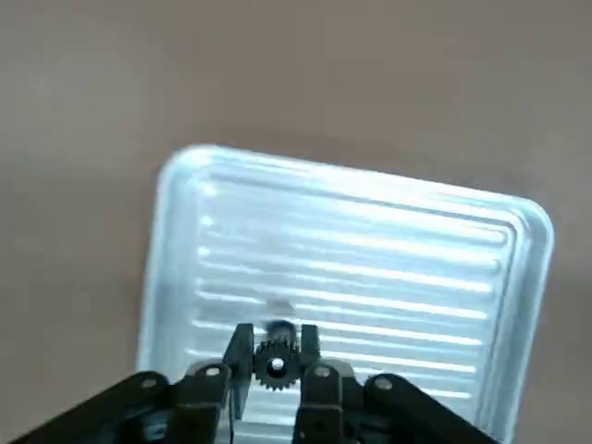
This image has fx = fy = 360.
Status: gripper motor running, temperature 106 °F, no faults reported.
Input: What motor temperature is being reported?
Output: 106 °F
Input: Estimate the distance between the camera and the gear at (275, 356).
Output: 15.0 cm.
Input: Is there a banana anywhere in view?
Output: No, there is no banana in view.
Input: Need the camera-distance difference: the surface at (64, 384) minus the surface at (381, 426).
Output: 13.4 cm.
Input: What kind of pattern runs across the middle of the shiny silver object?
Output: It has a row of parallel raised ridges.
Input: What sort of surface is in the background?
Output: A plain brownish surface
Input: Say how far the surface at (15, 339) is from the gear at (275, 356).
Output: 18.7 cm.
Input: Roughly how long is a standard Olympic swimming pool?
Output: 50 metres
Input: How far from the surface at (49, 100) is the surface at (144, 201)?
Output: 8.1 cm.
